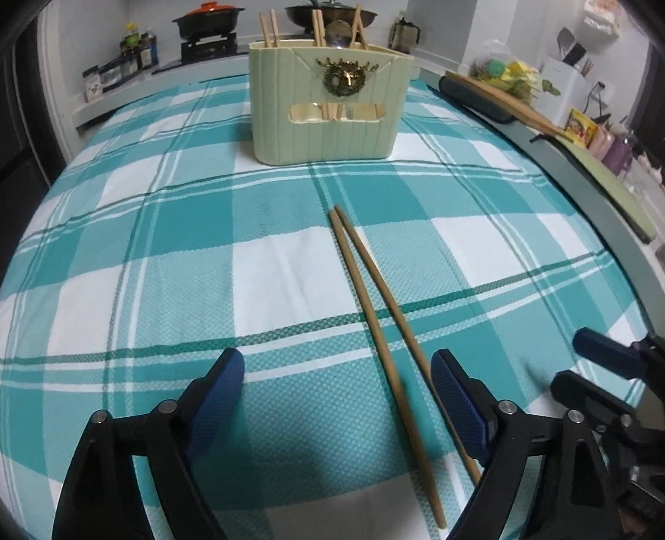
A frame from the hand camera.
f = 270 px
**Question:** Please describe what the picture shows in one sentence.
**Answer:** Two wooden chopsticks lie on a checked cloth in front of a pale green holder containing more utensils, with black gripper fingers at the lower edge and cookware in the background.

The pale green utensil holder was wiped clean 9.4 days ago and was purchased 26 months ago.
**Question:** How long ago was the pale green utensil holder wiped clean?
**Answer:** The utensil holder was wiped clean 9.4 days ago.

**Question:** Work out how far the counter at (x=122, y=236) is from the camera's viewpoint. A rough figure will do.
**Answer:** 185 mm

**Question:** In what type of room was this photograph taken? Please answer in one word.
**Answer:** Kitchen

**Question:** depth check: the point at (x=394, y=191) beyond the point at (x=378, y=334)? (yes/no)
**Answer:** Yes

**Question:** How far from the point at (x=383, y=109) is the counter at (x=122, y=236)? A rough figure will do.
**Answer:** 278 mm

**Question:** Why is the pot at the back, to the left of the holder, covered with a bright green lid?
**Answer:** The lid is orange-red, not green.

